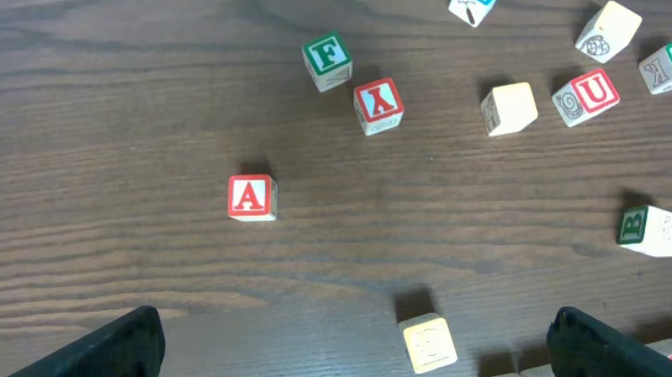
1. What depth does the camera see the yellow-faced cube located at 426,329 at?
roughly 27.2cm
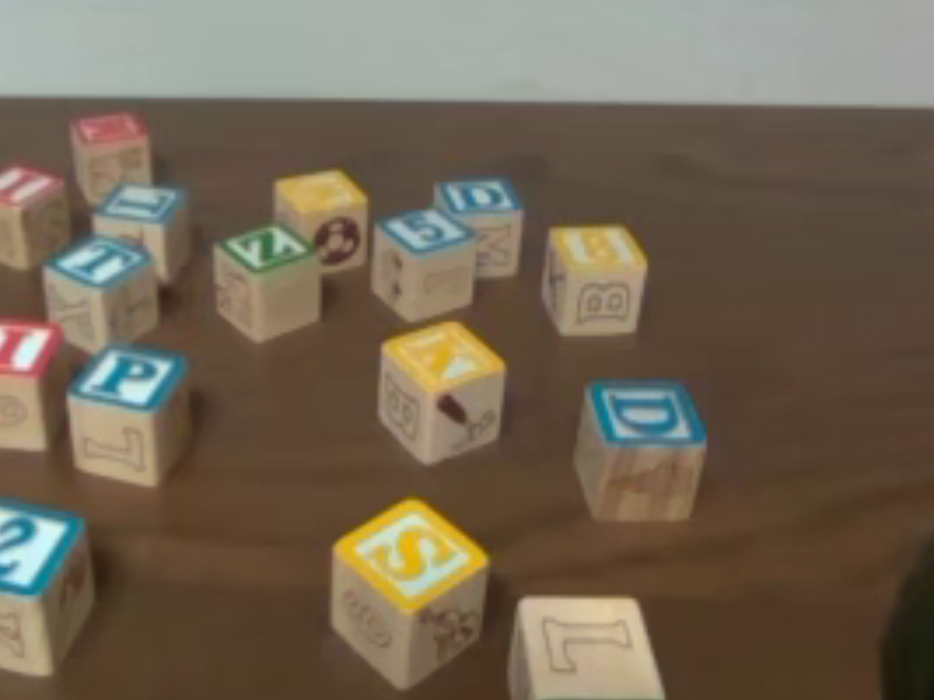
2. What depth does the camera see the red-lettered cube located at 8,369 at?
roughly 35.2cm
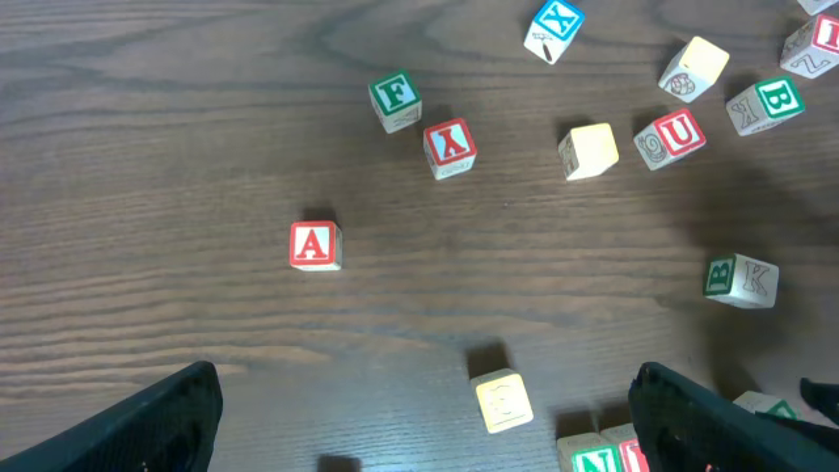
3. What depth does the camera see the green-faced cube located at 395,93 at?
roughly 30.7cm
